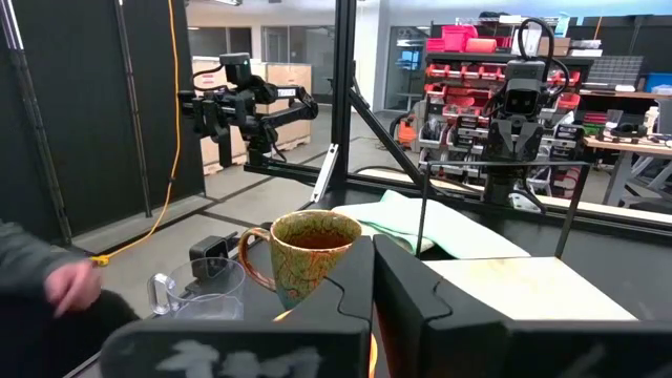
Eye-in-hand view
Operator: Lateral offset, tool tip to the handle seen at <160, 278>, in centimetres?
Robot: Left: 18.3 cm
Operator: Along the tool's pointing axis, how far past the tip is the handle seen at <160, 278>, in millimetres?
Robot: ~183 mm
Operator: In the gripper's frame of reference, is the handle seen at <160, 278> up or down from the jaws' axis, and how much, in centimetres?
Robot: Down: 13.9 cm
